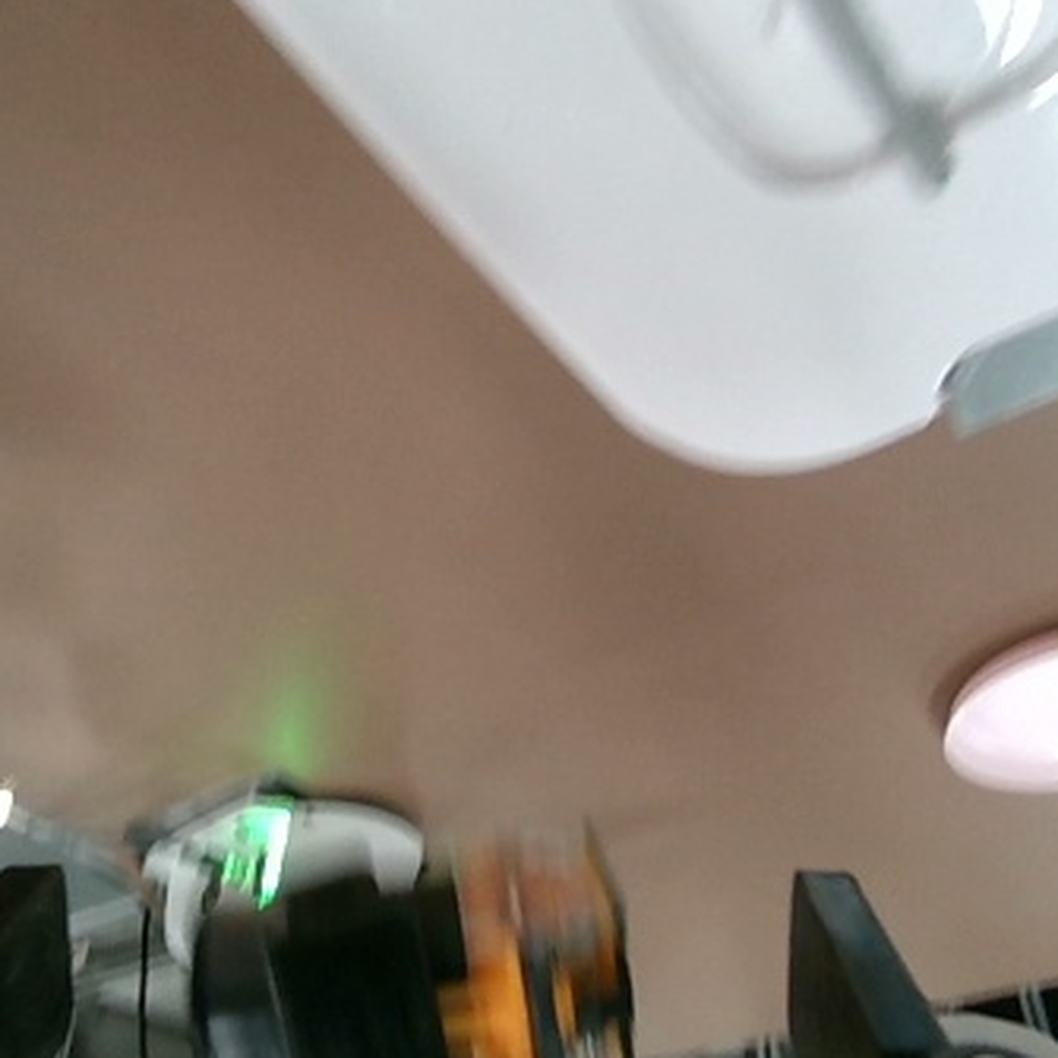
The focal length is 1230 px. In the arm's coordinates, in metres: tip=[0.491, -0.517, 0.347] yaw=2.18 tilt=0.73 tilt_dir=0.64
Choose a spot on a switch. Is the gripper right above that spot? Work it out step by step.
Switch: pixel (544, 967)
Where the gripper would land: (433, 132)
Gap right in the image ≈ 0.020 m
Gap up in the image ≈ -0.177 m
Image right, in the arm's axes = (cos(yaw), sin(yaw)) = (cos(2.18), sin(2.18)) = (-0.572, 0.820)
Image up, in the arm's axes = (-sin(yaw), cos(yaw)) = (-0.820, -0.572)
Move = gap right * image right + gap up * image up = 0.020 * (-0.572, 0.820) + (-0.177) * (-0.820, -0.572) = (0.134, 0.118) m
New position = tip + move = (0.491, -0.517) + (0.134, 0.118) = (0.625, -0.399) m
Distance to move = sqrt(0.134^2 + 0.118^2) = 0.179 m
Lined up (within 0.02 m)? 0.179 >= 0.02, so no
